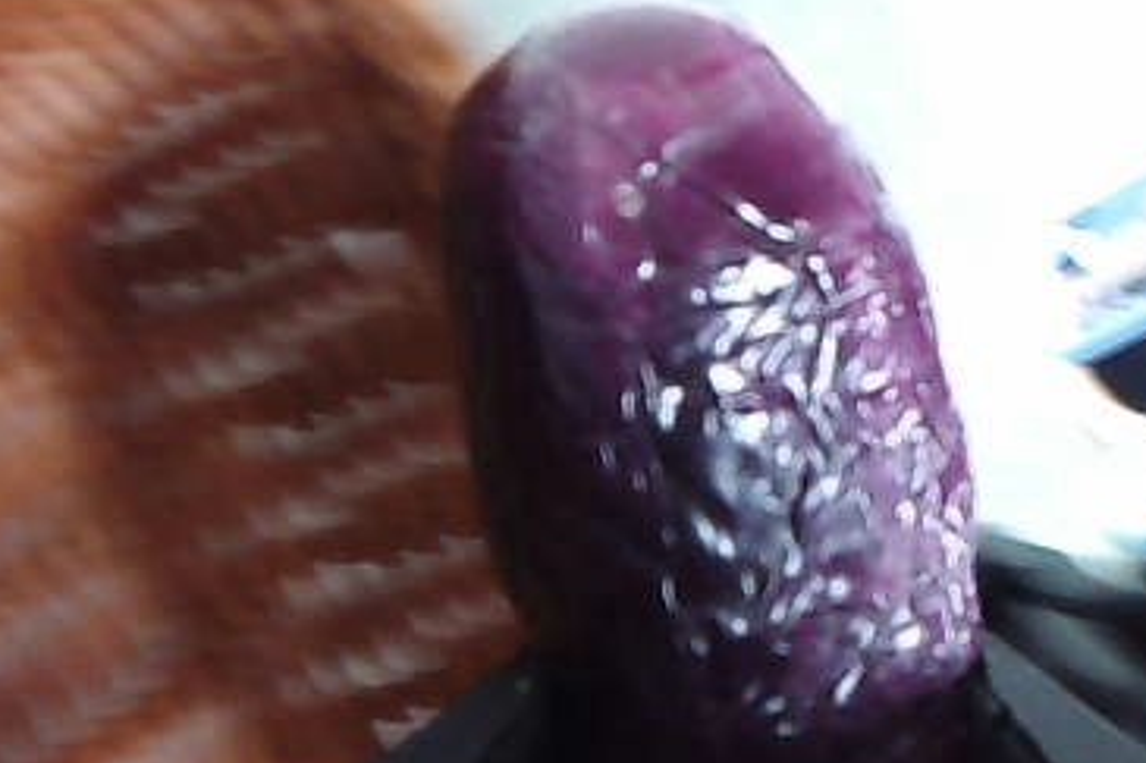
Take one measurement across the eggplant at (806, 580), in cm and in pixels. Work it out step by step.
Real span ≈ 3.8 cm
Endpoints: (524, 621), (975, 557)
Span in the image = √((975 − 524)² + (621 − 557)²) = 456 px
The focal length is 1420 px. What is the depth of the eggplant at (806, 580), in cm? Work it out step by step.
Depth = focal length × real span ÷ span in the image = 1420 × 3.8 ÷ 456 = 11.8 cm
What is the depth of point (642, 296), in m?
0.109
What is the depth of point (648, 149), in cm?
11.1
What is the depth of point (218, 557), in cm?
23.8
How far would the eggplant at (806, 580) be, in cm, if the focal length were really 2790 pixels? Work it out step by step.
Depth = focal length × real span ÷ span in the image = 2790 × 3.8 ÷ 456 = 23.2 cm
